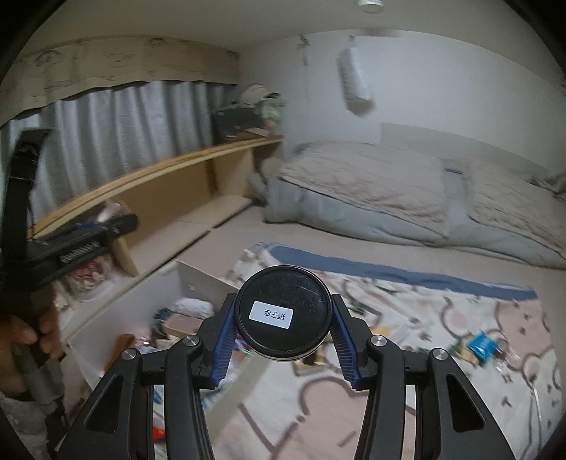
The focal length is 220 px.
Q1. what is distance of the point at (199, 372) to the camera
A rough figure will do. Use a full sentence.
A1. Along the camera's viewing axis, the point at (199, 372) is 0.06 metres out.

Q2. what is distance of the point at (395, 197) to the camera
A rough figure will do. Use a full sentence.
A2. Along the camera's viewing axis, the point at (395, 197) is 0.71 metres out.

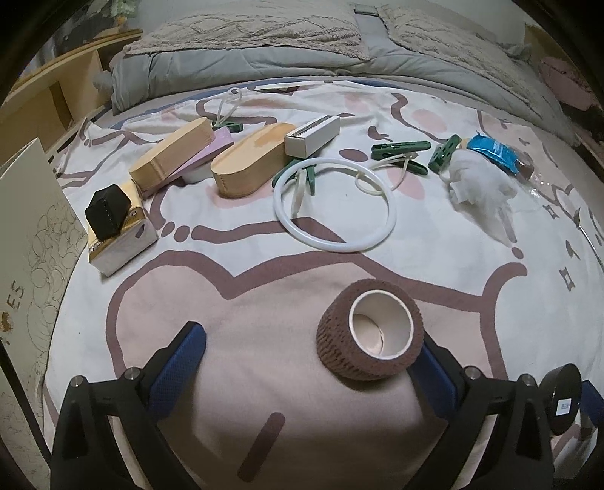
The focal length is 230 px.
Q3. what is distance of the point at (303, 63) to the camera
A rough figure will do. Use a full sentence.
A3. Along the camera's viewing axis, the point at (303, 63) is 0.42 metres out.

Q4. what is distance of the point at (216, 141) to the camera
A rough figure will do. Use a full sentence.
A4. Along the camera's viewing axis, the point at (216, 141) is 0.18 metres out.

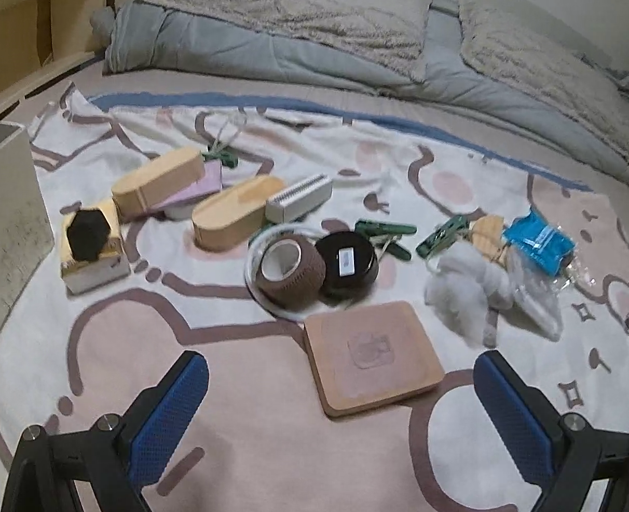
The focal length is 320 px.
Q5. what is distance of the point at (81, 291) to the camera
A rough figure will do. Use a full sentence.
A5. Along the camera's viewing axis, the point at (81, 291) is 0.19 metres out.

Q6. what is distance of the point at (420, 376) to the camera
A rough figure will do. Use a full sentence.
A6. Along the camera's viewing axis, the point at (420, 376) is 0.17 metres out.

